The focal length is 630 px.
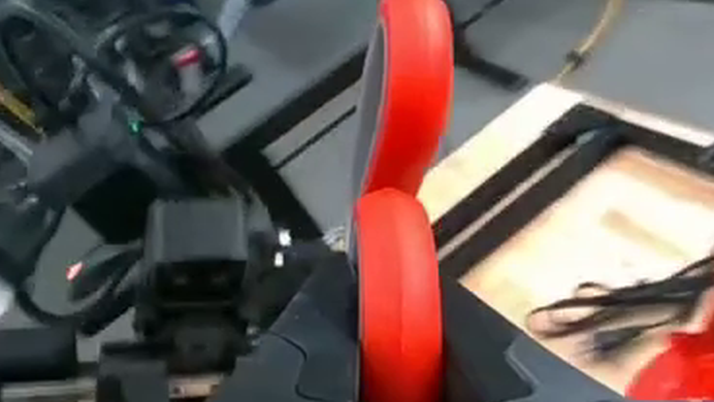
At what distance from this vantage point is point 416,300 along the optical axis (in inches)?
3.37

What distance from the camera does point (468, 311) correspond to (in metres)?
0.09

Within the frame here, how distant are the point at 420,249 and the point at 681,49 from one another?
2.35 meters

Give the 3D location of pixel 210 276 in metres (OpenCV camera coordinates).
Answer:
(-0.068, 0.035, 0.289)

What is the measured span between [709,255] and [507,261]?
0.17m

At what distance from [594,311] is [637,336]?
0.128ft

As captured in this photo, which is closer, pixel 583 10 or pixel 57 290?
pixel 57 290

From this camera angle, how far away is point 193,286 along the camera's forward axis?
0.951ft

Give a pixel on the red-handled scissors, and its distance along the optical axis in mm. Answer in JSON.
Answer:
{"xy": [396, 241], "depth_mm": 91}

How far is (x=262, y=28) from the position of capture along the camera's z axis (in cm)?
115.1

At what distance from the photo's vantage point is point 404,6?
3.81 inches

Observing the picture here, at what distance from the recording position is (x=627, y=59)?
222.8 centimetres

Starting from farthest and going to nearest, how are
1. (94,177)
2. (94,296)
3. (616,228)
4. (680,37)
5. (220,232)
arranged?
1. (680,37)
2. (94,296)
3. (616,228)
4. (94,177)
5. (220,232)

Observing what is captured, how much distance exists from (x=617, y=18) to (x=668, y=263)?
218.9cm

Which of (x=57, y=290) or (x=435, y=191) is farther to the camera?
(x=57, y=290)

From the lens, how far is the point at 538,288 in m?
0.59

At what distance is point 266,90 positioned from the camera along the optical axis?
36.28 inches

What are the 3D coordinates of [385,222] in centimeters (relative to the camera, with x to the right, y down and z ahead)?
(0.4, 0.3, 9.4)
